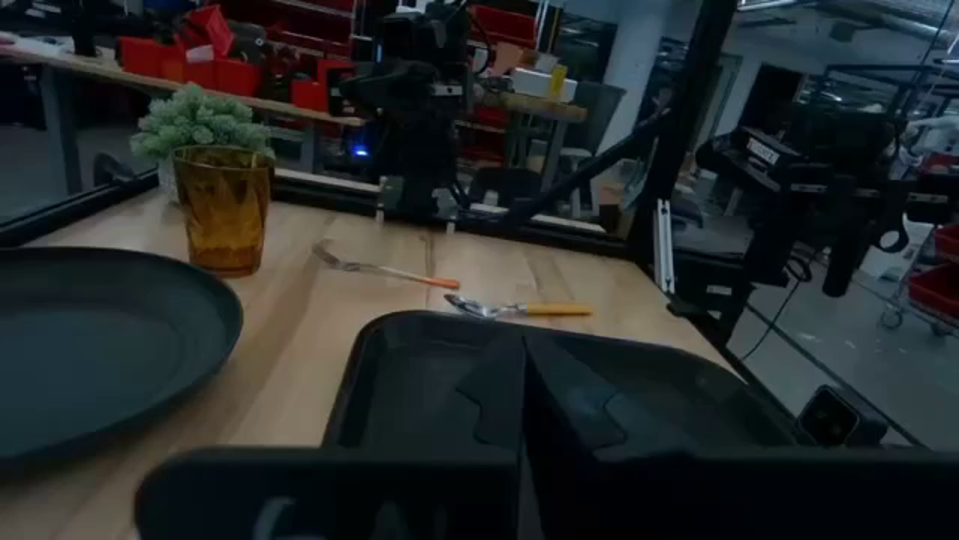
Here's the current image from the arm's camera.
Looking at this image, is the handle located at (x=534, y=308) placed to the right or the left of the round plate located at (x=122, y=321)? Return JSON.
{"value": "right"}
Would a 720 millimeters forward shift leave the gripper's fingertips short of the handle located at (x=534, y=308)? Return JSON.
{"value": false}
